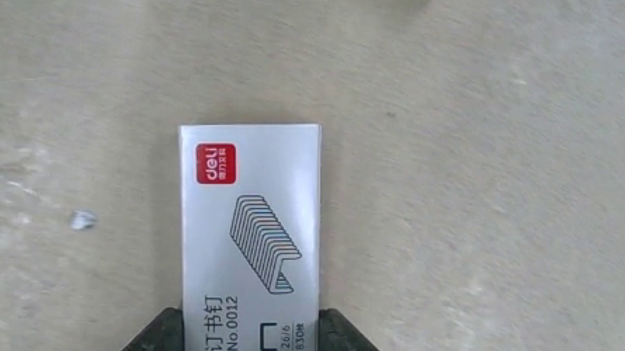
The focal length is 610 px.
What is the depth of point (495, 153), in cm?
14.9
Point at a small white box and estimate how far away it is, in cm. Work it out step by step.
Location: (247, 163)
Opposite edges: (183, 245), (318, 245)
Span in the image = 318 - 183 = 135 px
Real span ~ 3.0 cm
Depth = focal length * real span / span in the image = 610 * 3.0 / 135 = 13.6 cm
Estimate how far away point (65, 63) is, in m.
0.14
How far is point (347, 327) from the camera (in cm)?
12.8
